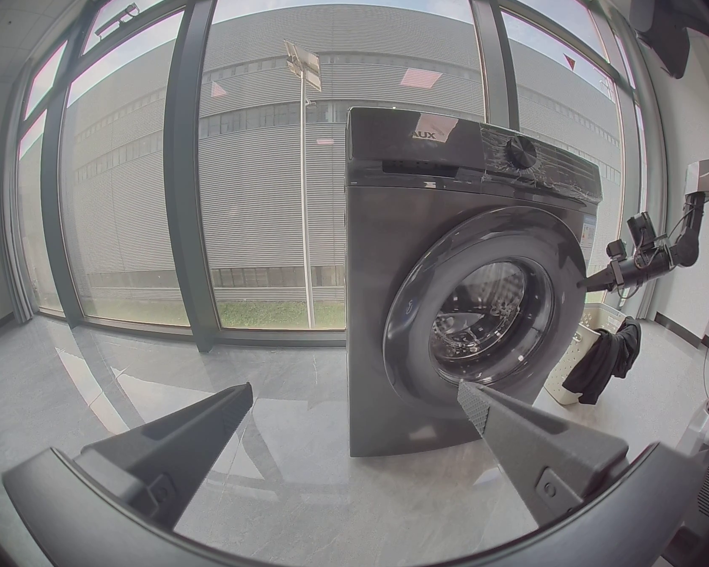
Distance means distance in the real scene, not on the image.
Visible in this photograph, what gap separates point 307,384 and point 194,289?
68.7 cm

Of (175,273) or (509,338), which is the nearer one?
(509,338)

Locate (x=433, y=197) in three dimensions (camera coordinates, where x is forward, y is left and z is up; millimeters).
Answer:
(310, -120, 131)

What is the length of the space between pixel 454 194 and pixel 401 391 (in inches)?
14.48

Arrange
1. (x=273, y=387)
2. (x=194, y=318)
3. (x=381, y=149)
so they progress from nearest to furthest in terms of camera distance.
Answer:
1. (x=381, y=149)
2. (x=273, y=387)
3. (x=194, y=318)

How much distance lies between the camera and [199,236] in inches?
36.09

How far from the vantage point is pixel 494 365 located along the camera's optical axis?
0.46 metres

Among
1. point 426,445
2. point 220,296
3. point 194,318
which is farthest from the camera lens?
point 220,296

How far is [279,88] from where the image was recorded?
2.388ft

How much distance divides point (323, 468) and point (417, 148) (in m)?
0.79

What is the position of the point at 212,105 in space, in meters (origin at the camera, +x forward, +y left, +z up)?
(0.724, 0.662, 0.827)

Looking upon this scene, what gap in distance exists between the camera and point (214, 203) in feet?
2.92

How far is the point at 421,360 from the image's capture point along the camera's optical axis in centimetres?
39.1

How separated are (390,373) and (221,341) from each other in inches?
41.21

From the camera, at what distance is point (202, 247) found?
0.94 metres

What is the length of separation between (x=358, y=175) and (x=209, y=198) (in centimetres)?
93.9

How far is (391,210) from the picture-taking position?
1.036ft

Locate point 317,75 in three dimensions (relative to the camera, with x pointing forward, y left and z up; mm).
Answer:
(713, 159, 906)

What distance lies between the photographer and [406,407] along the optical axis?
46.6cm

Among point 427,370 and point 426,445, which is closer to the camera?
point 427,370

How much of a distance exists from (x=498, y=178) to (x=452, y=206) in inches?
3.90

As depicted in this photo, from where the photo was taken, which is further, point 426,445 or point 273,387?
point 273,387

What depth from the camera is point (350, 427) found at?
0.49 meters
